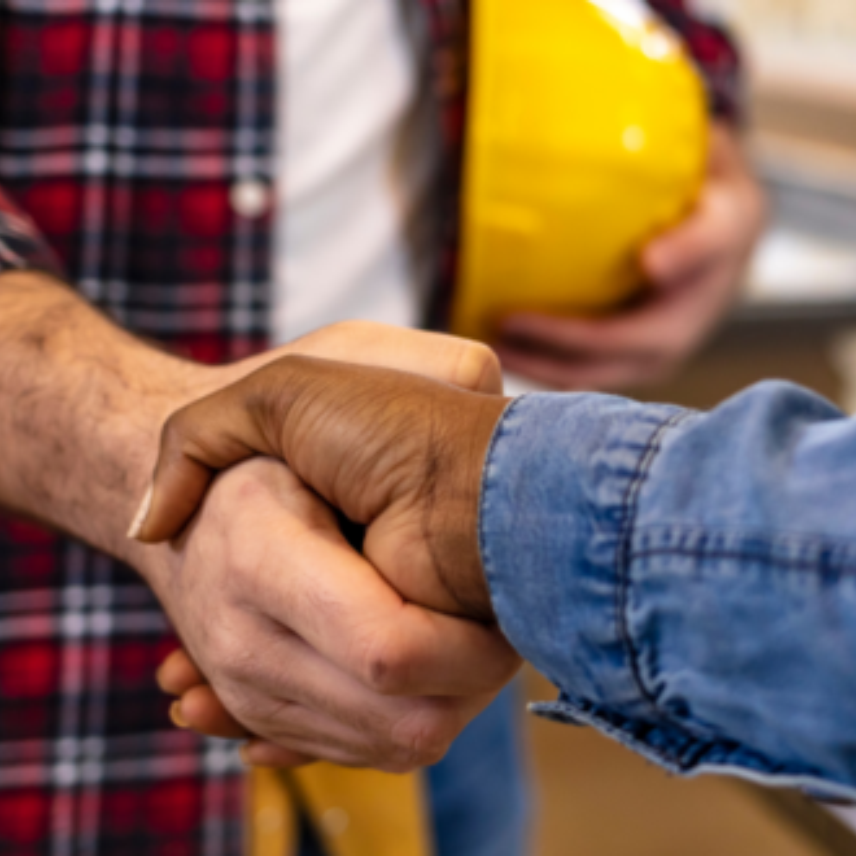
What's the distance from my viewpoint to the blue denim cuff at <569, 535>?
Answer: That's 56.4 centimeters.
